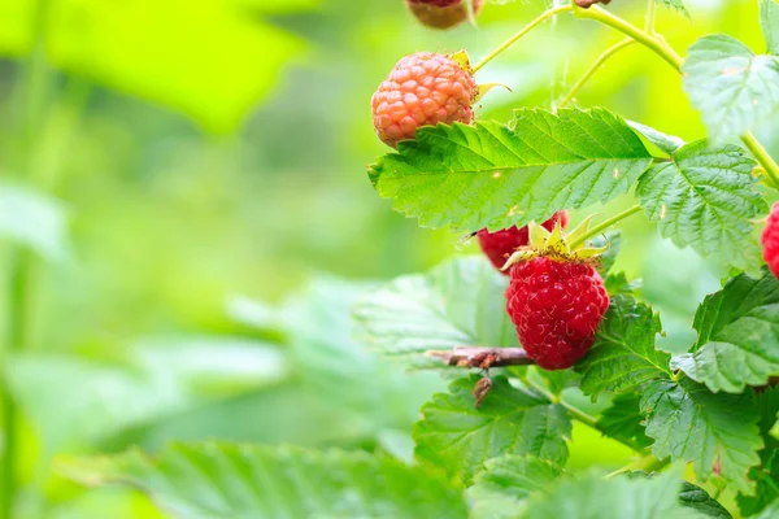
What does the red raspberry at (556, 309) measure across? roughly 1.9 cm
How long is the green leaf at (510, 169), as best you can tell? roughly 4.9 cm
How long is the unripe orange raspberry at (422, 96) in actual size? roughly 2.0 cm
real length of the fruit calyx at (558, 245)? roughly 1.9 cm
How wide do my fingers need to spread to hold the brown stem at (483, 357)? roughly 0.4 cm
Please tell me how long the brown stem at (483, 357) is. roughly 2.1 cm
